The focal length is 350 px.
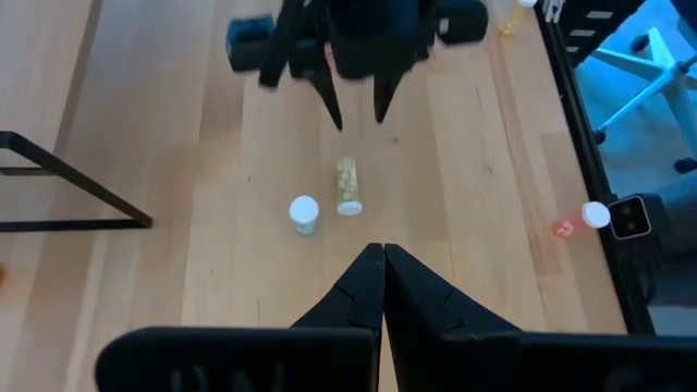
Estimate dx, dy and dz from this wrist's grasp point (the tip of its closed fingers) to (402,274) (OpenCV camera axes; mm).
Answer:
(2, -2, -28)

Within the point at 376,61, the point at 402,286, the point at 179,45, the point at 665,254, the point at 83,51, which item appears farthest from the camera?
the point at 179,45

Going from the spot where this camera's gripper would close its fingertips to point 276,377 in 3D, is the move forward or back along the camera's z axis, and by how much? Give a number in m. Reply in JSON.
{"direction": "back", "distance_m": 0.073}

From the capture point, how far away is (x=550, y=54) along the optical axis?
510 mm

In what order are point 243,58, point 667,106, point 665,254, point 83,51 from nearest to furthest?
point 243,58 < point 83,51 < point 665,254 < point 667,106

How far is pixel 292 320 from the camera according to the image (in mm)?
353

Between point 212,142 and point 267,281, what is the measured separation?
0.572ft

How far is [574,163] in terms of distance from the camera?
45.2 centimetres

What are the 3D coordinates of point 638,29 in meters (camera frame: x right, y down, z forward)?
(1.374, -0.815, 1.666)

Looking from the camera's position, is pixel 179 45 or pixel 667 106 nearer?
pixel 179 45

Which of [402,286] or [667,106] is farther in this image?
[667,106]

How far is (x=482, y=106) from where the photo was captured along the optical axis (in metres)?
0.465

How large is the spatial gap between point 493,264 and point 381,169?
16.6 cm

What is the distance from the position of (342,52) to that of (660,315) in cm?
46.1

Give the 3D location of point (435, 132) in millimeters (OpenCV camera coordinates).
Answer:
(106, -86, 443)

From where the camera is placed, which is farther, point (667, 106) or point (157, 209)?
point (667, 106)

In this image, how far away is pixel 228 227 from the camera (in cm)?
37.7

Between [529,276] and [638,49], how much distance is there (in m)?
1.868

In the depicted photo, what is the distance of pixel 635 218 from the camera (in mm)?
384

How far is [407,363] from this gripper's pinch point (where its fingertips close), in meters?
0.037

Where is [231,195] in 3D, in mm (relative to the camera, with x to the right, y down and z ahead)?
(-132, -6, 389)

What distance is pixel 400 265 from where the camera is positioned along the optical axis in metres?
0.086

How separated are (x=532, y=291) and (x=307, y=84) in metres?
0.361

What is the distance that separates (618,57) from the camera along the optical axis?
155.3 cm

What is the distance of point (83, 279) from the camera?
1.130 ft

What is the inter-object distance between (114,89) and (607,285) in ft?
2.039

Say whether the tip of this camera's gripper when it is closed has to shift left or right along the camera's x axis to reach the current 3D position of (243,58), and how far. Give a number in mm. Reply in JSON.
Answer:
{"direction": "left", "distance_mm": 83}
